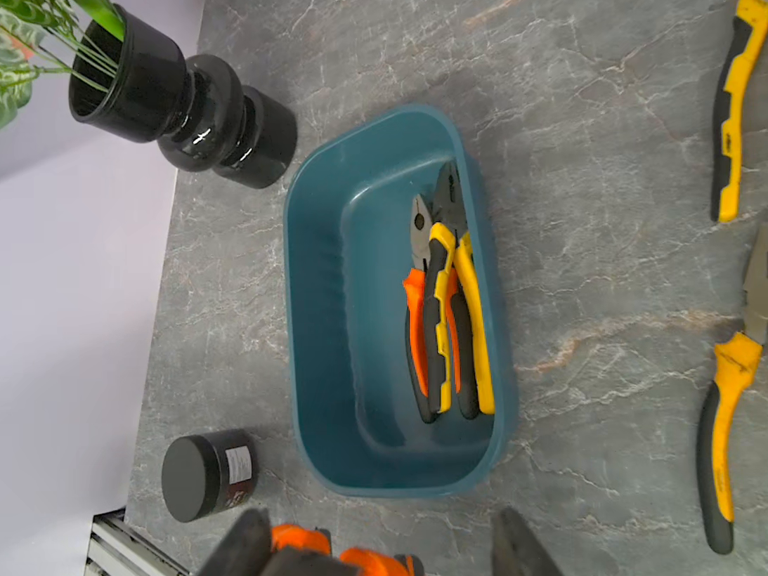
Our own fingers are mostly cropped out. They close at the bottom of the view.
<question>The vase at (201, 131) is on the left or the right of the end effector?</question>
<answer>Left.</answer>
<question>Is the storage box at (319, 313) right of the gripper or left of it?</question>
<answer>Left.</answer>
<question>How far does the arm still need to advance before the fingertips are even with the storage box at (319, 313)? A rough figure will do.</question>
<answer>0.27 m.</answer>
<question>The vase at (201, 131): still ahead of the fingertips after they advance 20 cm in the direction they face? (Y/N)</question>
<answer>Y.</answer>
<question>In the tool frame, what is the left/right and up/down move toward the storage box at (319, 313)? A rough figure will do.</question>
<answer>Left: 0.05 m; down: 0.11 m.</answer>
